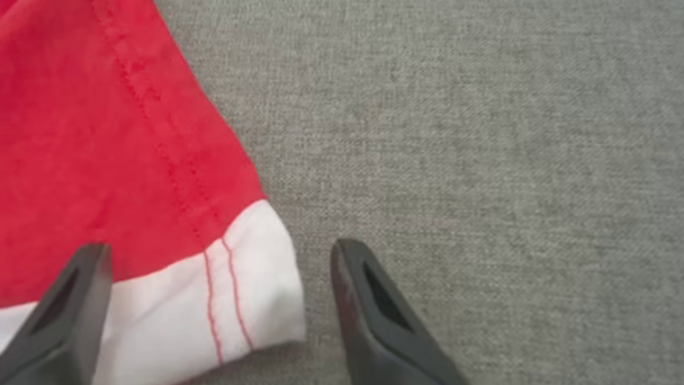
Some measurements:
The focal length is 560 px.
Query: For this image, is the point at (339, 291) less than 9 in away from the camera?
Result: yes
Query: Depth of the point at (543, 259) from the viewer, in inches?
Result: around 4.6 in
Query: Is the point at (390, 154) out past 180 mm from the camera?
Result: no
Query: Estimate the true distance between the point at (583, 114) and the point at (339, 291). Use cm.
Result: around 7.7 cm
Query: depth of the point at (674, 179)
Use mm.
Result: around 128 mm
